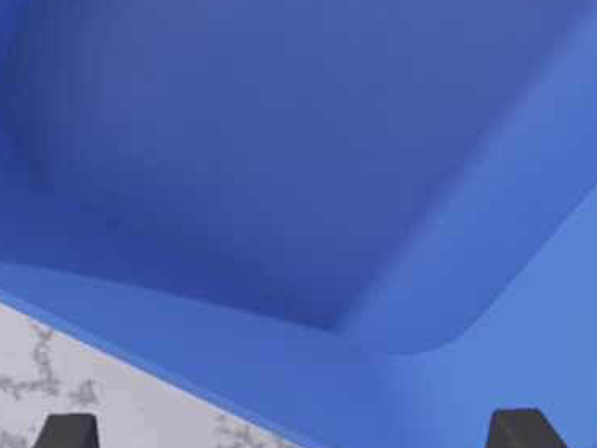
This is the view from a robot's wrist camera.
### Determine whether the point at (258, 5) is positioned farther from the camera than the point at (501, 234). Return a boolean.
false

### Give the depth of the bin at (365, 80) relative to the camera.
about 17.3 cm

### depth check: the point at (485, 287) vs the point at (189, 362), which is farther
the point at (485, 287)

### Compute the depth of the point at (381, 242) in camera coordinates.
about 19.6 cm

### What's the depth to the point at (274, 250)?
about 19.3 cm

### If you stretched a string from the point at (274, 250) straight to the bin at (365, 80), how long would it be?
about 6.3 cm

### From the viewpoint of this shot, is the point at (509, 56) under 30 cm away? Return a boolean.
true

